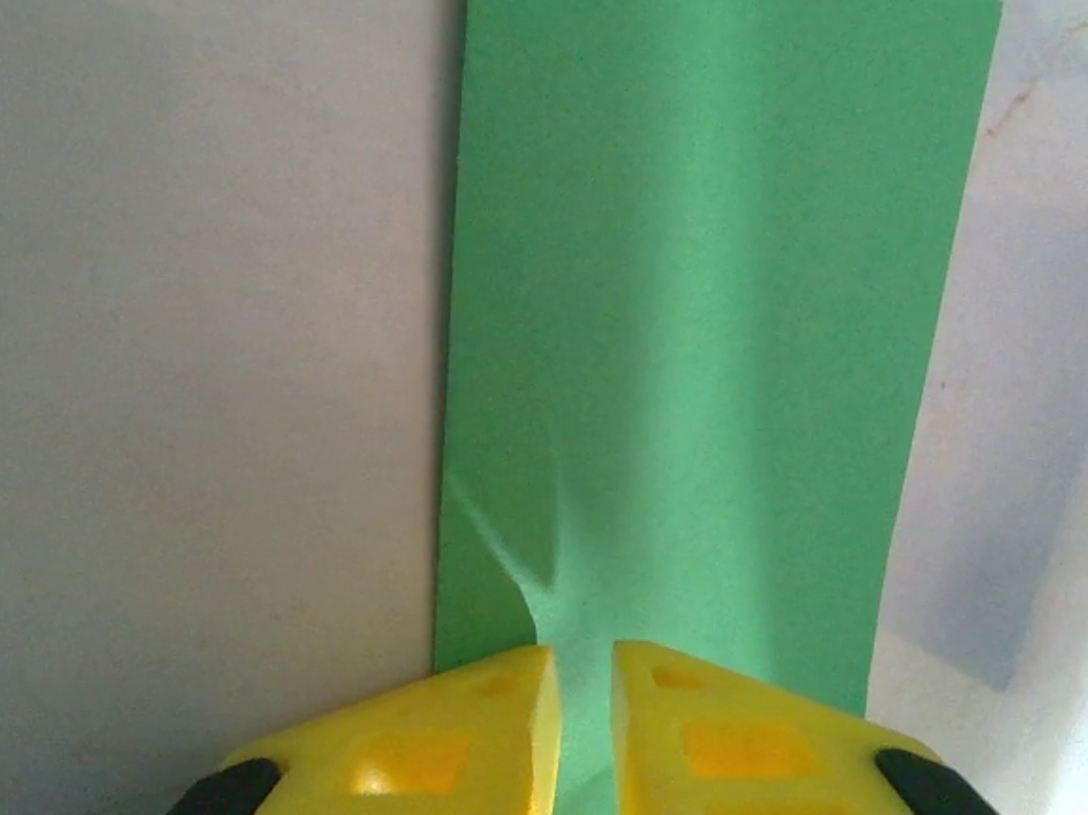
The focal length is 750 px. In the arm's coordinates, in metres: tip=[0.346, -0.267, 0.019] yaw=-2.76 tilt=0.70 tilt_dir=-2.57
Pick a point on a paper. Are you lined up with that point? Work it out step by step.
Paper: at (712, 309)
Where the gripper would land if it went straight down: (567, 673)
Gap right in the image ~ 0.022 m
Gap up in the image ~ 0.044 m
Image right, in the arm's axes = (cos(yaw), sin(yaw)) = (cos(-2.76), sin(-2.76)) = (-0.928, -0.372)
Image up, in the arm's axes = (-sin(yaw), cos(yaw)) = (0.372, -0.928)
Move = gap right * image right + gap up * image up = 0.022 * (-0.928, -0.372) + 0.044 * (0.372, -0.928) = (-0.004, -0.049) m
Target = tip + move = (0.346, -0.267) + (-0.004, -0.049) = (0.342, -0.316) m
Distance to move = sqrt((-0.004)**2 + (-0.049)**2) = 0.049 m
Lined up (within 0.02 m)? 0.049 >= 0.02, so no
